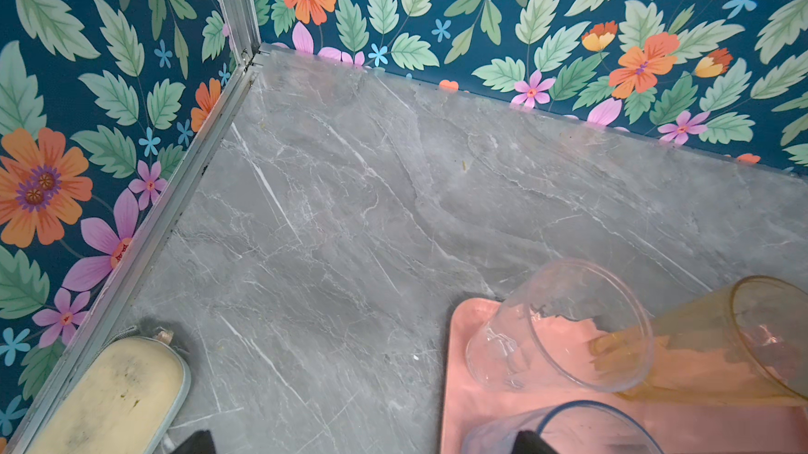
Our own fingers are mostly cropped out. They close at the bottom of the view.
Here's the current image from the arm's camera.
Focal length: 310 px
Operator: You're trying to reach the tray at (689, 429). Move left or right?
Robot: right
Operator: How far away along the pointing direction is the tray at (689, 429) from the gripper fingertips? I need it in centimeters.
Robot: 15 centimeters
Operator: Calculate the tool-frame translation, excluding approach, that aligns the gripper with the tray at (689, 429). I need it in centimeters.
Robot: 33 centimeters right and 19 centimeters down
